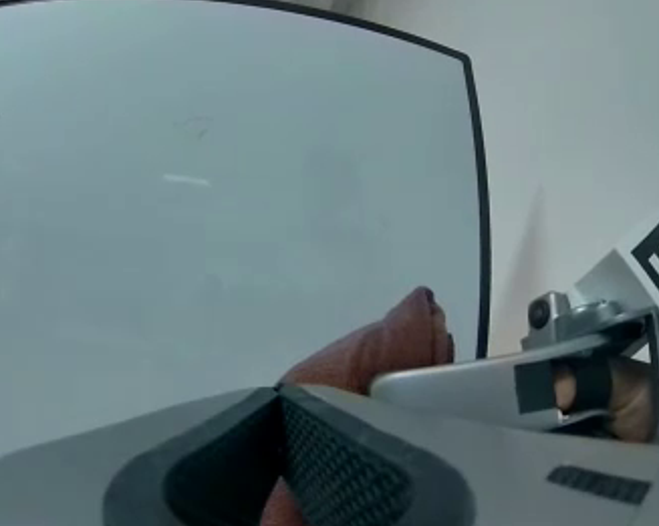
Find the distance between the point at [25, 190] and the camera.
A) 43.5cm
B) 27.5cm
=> B)
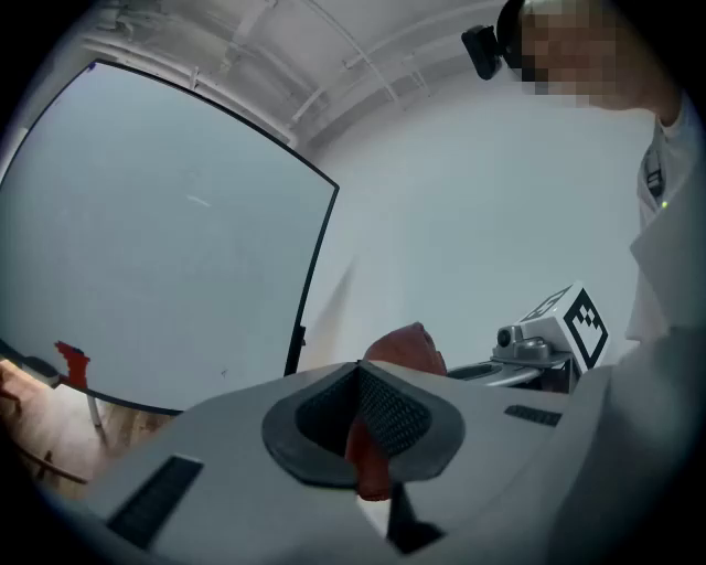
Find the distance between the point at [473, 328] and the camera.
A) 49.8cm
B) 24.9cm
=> A)
